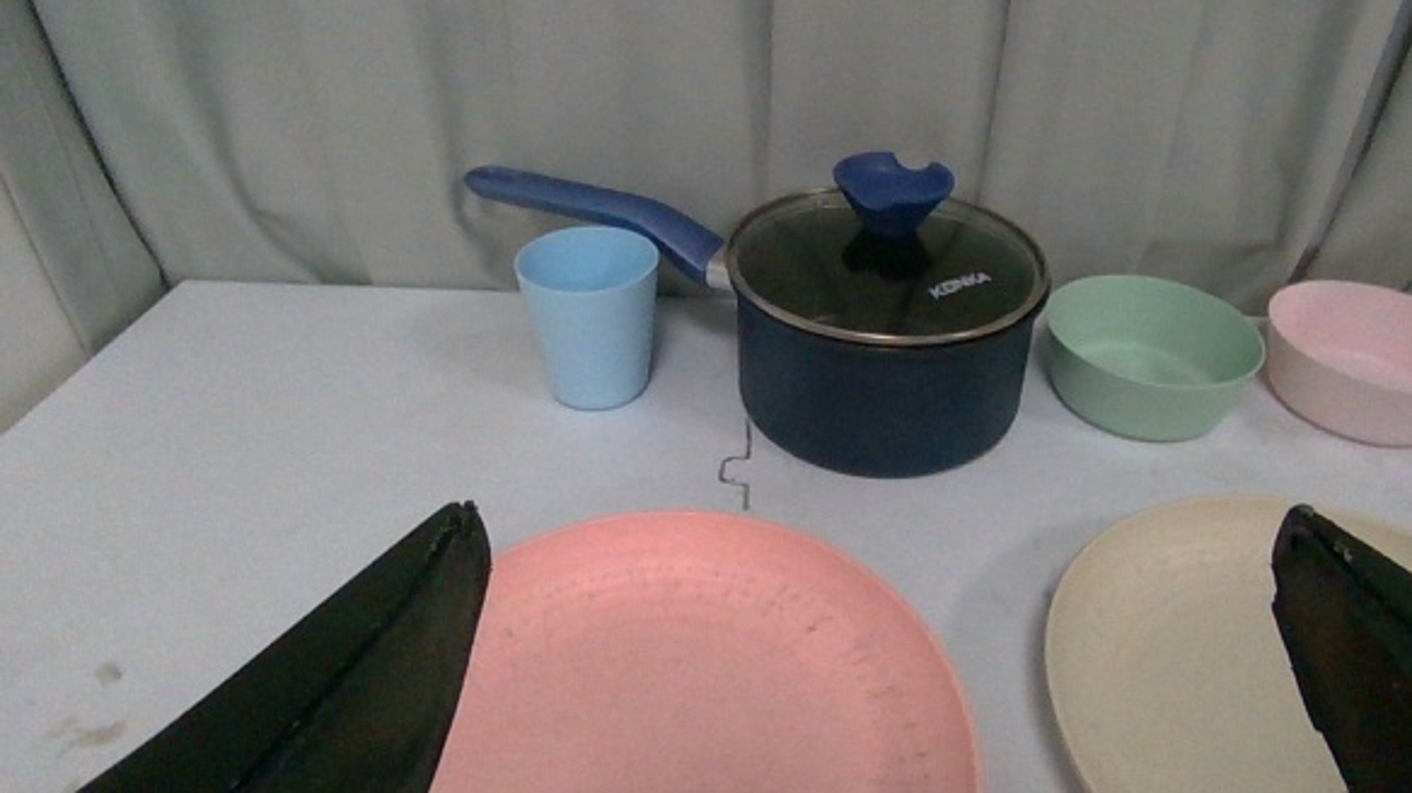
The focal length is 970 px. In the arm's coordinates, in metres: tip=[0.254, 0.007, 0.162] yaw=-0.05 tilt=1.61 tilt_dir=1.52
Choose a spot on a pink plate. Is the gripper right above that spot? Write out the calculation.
Pink plate: pixel (702, 692)
Where the gripper would land: below the picture
Error right in the picture ~ -0.027 m
Error up in the picture ~ 0.189 m
Picture right, in the arm's axes = (cos(yaw), sin(yaw)) = (cos(-0.05), sin(-0.05)) = (0.999, -0.050)
Picture up, in the arm's axes = (-sin(yaw), cos(yaw)) = (0.050, 0.999)
Move = error right * picture right + error up * picture up = -0.027 * (0.999, -0.050) + 0.189 * (0.050, 0.999) = (-0.018, 0.190) m
Goal = tip + move = (0.254, 0.007) + (-0.018, 0.190) = (0.236, 0.197) m
Length of the move = sqrt((-0.018)**2 + 0.190**2) = 0.191 m
Lined up (within 0.02 m)? 0.191 >= 0.02, so no
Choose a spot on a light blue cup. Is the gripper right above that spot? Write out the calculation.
Light blue cup: pixel (605, 301)
Where the gripper would land: below the picture
Error right in the picture ~ -0.088 m
Error up in the picture ~ 0.366 m
Picture right, in the arm's axes = (cos(yaw), sin(yaw)) = (cos(-0.05), sin(-0.05)) = (0.999, -0.050)
Picture up, in the arm's axes = (-sin(yaw), cos(yaw)) = (0.050, 0.999)
Move = error right * picture right + error up * picture up = -0.088 * (0.999, -0.050) + 0.366 * (0.050, 0.999) = (-0.070, 0.370) m
Goal = tip + move = (0.254, 0.007) + (-0.070, 0.370) = (0.184, 0.377) m
Length of the move = sqrt((-0.070)**2 + 0.370**2) = 0.377 m
Lined up (within 0.02 m)? 0.377 >= 0.02, so no
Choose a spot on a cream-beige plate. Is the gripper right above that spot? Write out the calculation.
Cream-beige plate: pixel (1152, 583)
Where the gripper would land: below the picture
Error right in the picture ~ 0.168 m
Error up in the picture ~ 0.240 m
Picture right, in the arm's axes = (cos(yaw), sin(yaw)) = (cos(-0.05), sin(-0.05)) = (0.999, -0.050)
Picture up, in the arm's axes = (-sin(yaw), cos(yaw)) = (0.050, 0.999)
Move = error right * picture right + error up * picture up = 0.168 * (0.999, -0.050) + 0.240 * (0.050, 0.999) = (0.180, 0.231) m
Goal = tip + move = (0.254, 0.007) + (0.180, 0.231) = (0.434, 0.238) m
Length of the move = sqrt(0.180**2 + 0.231**2) = 0.293 m
Lined up (within 0.02 m)? 0.293 >= 0.02, so no
